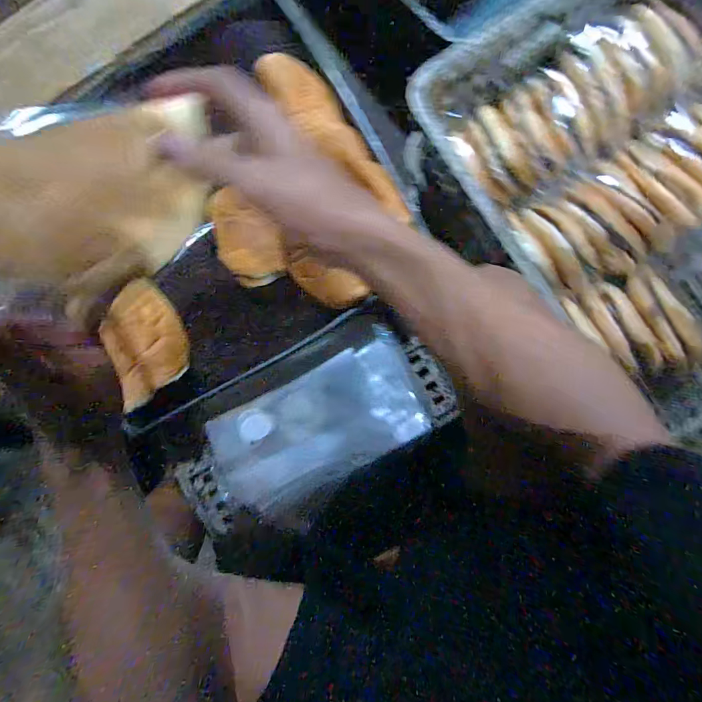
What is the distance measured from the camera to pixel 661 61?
1.795 ft

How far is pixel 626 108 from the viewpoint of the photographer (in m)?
0.563

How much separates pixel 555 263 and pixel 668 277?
187 mm

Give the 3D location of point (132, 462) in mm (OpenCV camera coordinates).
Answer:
(-258, 133, 478)

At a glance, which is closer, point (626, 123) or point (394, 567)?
point (394, 567)

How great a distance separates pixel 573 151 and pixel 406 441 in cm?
46.9

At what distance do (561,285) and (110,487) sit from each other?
2.003 ft

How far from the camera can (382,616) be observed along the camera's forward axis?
443 millimetres

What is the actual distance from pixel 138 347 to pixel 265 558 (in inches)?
11.79

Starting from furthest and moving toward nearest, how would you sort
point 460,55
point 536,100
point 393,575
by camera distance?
point 536,100
point 460,55
point 393,575

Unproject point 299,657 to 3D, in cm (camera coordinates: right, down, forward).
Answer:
(-5.5, 32.5, 42.8)

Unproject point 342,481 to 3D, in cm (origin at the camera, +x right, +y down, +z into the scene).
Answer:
(-1.1, 16.5, 51.2)

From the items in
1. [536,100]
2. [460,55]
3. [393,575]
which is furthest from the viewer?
[536,100]

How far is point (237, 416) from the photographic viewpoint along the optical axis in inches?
20.80

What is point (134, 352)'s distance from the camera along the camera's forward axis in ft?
1.636

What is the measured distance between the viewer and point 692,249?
59.2cm

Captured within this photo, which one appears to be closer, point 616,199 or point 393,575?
point 393,575

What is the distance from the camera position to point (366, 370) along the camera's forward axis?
52.9 centimetres

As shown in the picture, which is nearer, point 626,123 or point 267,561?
point 267,561

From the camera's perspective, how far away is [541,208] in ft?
1.868

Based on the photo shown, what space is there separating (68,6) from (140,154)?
626 millimetres

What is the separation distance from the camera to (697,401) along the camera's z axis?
1.870 ft

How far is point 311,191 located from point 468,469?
35.5 centimetres
